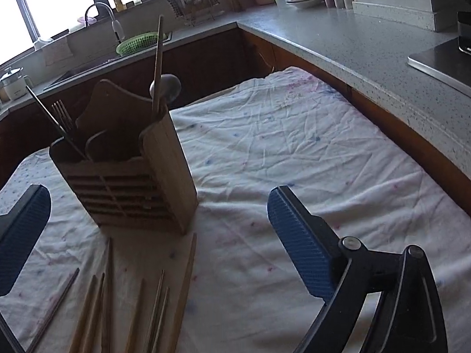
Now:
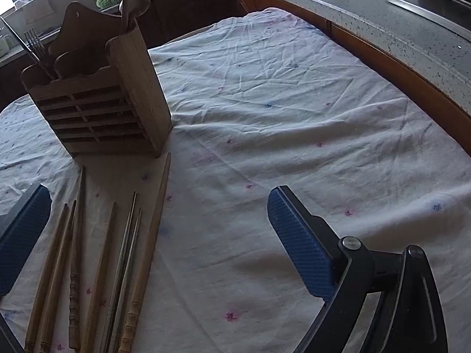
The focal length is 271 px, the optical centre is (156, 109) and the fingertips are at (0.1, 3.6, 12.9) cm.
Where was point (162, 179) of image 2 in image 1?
[188, 259]
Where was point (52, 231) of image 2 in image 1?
[81, 299]
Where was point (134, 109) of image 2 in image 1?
[163, 195]
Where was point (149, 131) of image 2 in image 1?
[177, 214]
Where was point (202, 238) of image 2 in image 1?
[225, 317]
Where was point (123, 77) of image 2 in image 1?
[154, 168]
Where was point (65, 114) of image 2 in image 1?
[94, 191]
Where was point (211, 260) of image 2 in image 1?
[233, 336]
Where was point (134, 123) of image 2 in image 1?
[163, 207]
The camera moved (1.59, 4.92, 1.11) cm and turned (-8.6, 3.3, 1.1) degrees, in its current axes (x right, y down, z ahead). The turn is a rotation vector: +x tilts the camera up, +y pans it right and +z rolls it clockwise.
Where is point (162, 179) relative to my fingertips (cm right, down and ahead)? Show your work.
Same point in image 1: (188, 259)
Lens distortion: too large to triangulate
Estimated depth ≈ 26.9 cm
Right of the camera ≈ 0.6 cm
Down from the camera ≈ 7.2 cm
Offset = (right, down, depth) - fingertips = (0.6, 7.2, 26.9) - (0.1, 3.6, 12.9) = (0.5, 3.6, 14.0) cm
Would the fingertips close on that exact spot? no
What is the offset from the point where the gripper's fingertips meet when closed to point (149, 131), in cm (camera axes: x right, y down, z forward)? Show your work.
Same point in image 1: (177, 214)
Lens distortion: too large to triangulate
Estimated depth ≈ 29.3 cm
Right of the camera = (x - centre x) * depth / focal length = (149 - 156) * 29.3 / 271 = -0.8 cm
Down from the camera = (y - centre y) * depth / focal length = (131 - 109) * 29.3 / 271 = 2.4 cm
Offset = (right, down, depth) - fingertips = (-0.8, 2.4, 29.3) - (0.1, 3.6, 12.9) = (-0.9, -1.2, 16.4) cm
Would the fingertips close on that exact spot? no
